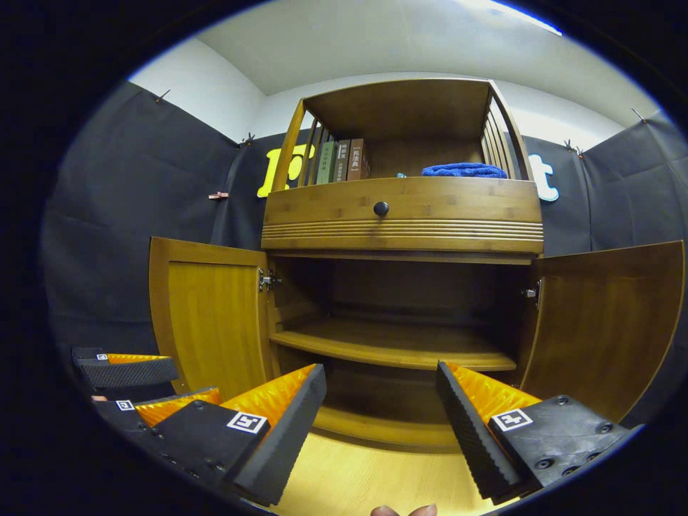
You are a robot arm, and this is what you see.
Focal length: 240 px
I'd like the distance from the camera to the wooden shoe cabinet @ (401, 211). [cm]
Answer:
38.2 centimeters
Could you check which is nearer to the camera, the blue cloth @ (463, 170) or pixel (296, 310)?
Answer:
the blue cloth @ (463, 170)
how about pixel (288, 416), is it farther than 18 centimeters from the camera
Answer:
no
